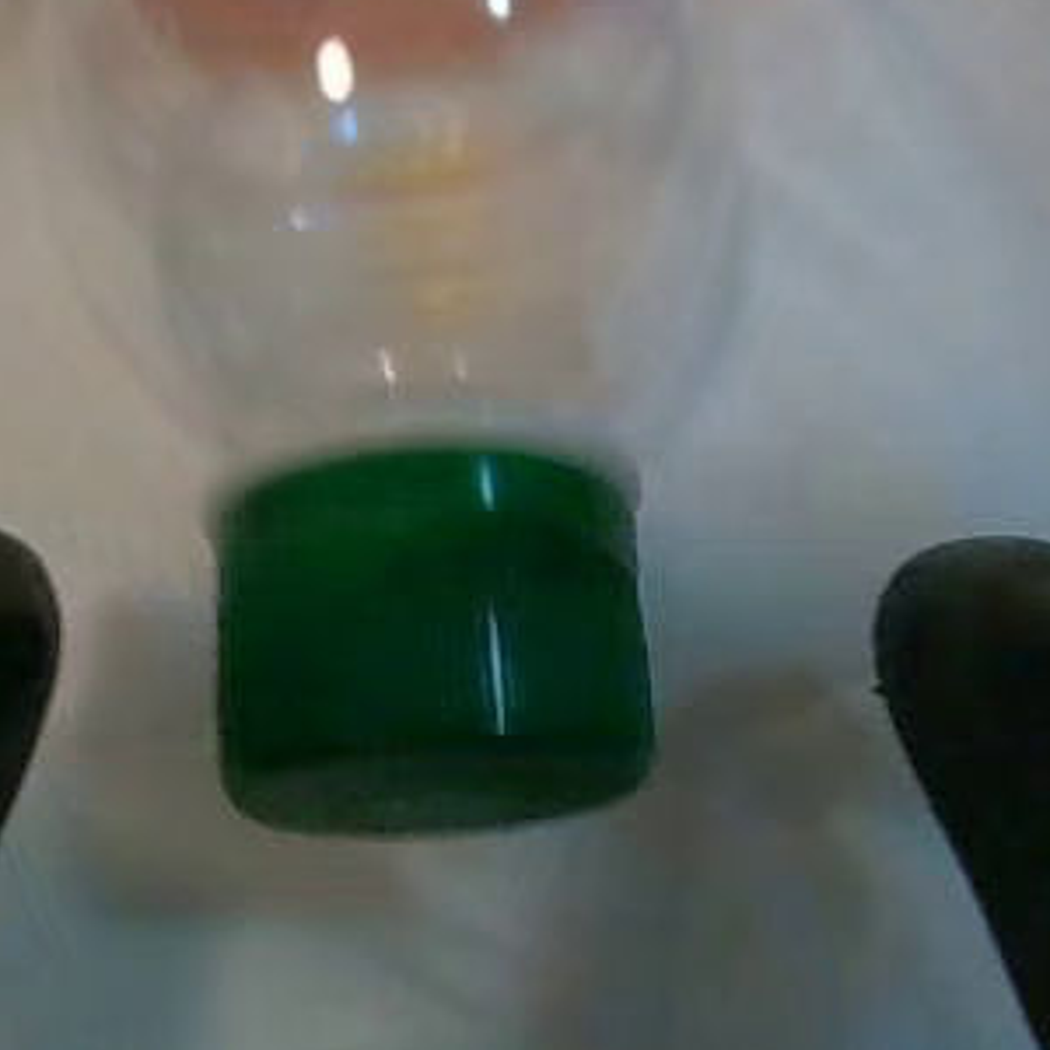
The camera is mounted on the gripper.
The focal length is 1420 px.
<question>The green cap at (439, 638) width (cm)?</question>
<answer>3.1 cm</answer>
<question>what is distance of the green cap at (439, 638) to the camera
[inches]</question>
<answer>3.7 in</answer>
